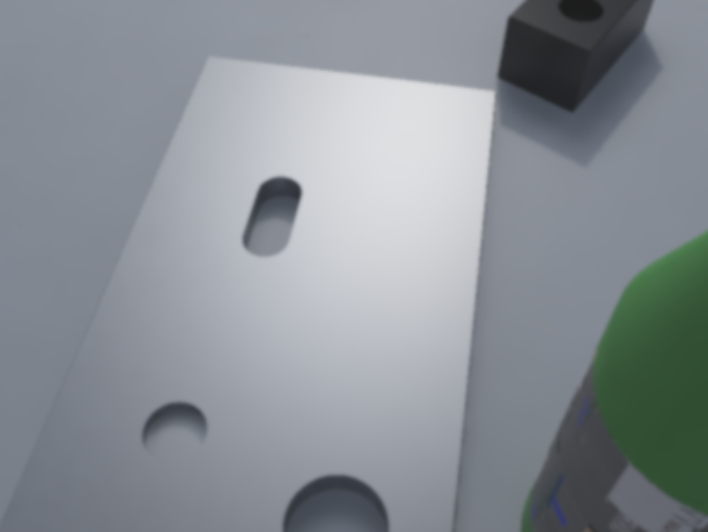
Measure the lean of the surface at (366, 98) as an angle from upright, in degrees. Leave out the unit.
90
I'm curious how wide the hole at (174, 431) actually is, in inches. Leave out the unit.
0.7
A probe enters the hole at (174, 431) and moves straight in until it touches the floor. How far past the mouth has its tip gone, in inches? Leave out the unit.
0.2
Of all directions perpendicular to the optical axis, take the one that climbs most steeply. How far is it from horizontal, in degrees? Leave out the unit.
36
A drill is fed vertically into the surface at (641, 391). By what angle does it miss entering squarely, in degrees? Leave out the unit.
69
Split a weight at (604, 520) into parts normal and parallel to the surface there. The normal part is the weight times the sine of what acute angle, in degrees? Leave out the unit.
0
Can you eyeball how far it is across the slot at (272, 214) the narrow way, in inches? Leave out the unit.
0.6
